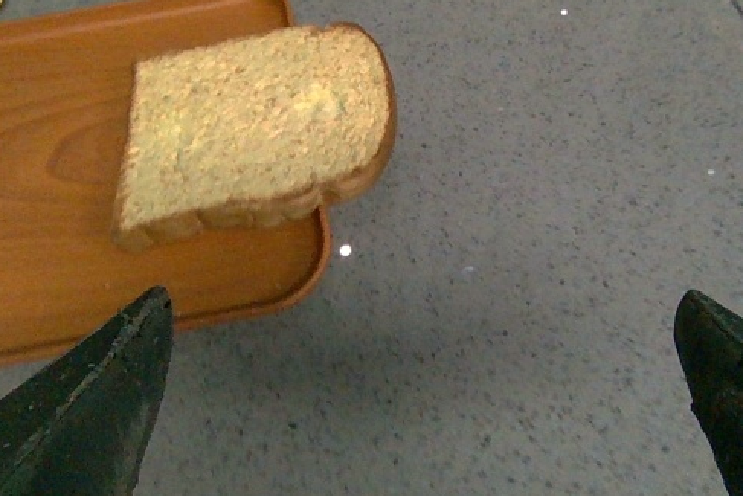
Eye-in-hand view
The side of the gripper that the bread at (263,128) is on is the left.
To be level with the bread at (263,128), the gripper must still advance 8in.
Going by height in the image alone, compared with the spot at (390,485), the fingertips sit higher.
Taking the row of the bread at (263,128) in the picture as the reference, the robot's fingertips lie below it.
